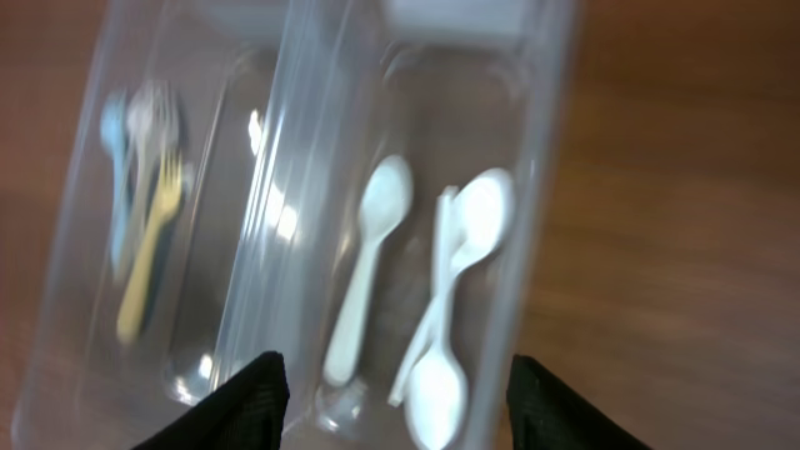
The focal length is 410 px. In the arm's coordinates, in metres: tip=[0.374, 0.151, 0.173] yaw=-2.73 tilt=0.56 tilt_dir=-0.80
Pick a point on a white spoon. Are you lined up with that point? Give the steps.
White spoon: at (390, 189)
Where the gripper would land: (456, 298)
Error right in the image ≈ -0.046 m
Error up in the image ≈ 0.077 m
Image right, in the arm's axes = (cos(yaw), sin(yaw)) = (cos(-2.73), sin(-2.73)) = (-0.916, -0.400)
Image up, in the arm's axes = (-sin(yaw), cos(yaw)) = (0.400, -0.916)
Move = error right · image right + error up · image up = -0.046 · (-0.916, -0.400) + 0.077 · (0.400, -0.916) = (0.073, -0.052) m
Target = tip + move = (0.374, 0.151) + (0.073, -0.052) = (0.447, 0.099) m
Length of the move = √(0.073² + (-0.052)²) = 0.090 m
Lined up (within 0.02 m)? 0.090 ≥ 0.02, so no
